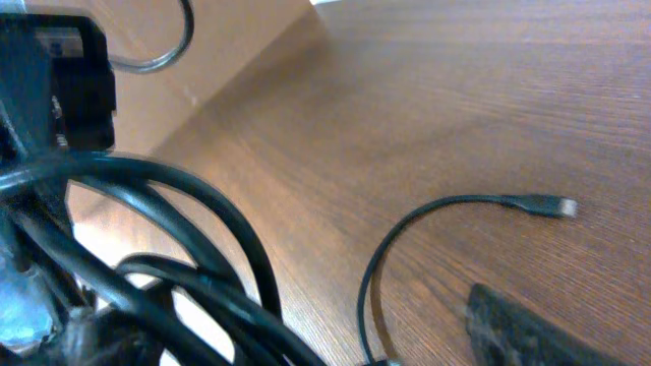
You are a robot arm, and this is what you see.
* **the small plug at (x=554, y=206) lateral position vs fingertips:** right 15.7 centimetres
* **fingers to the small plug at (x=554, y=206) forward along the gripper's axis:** 12.4 centimetres
